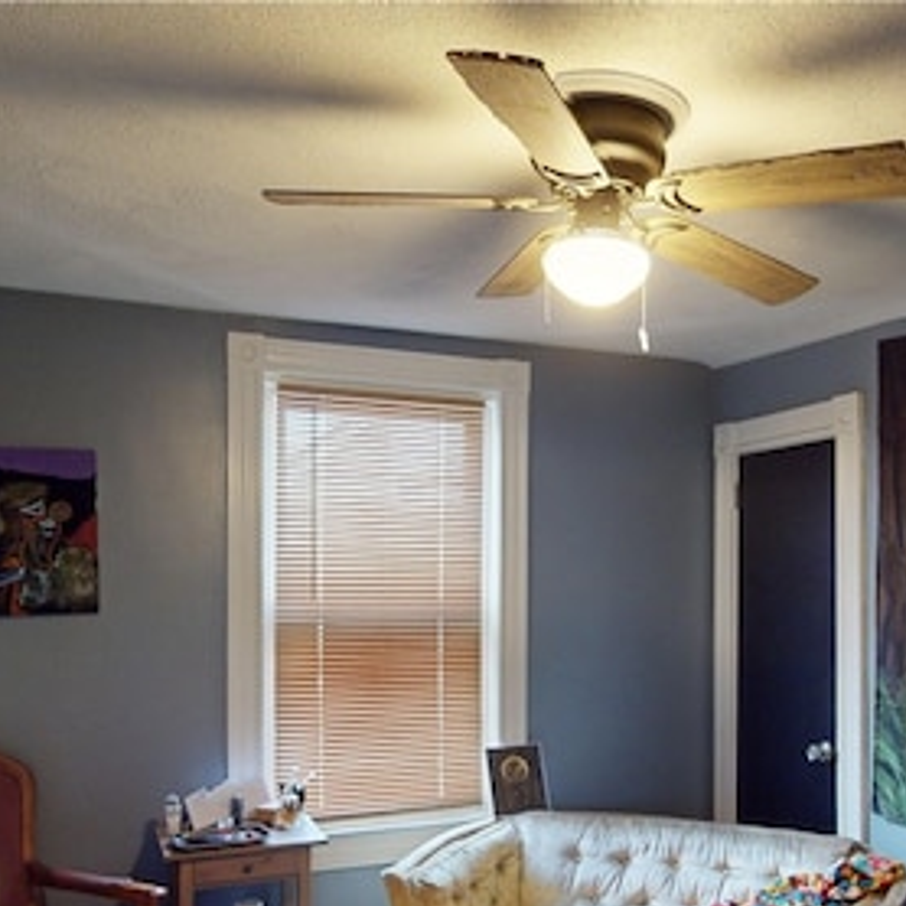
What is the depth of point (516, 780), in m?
3.812
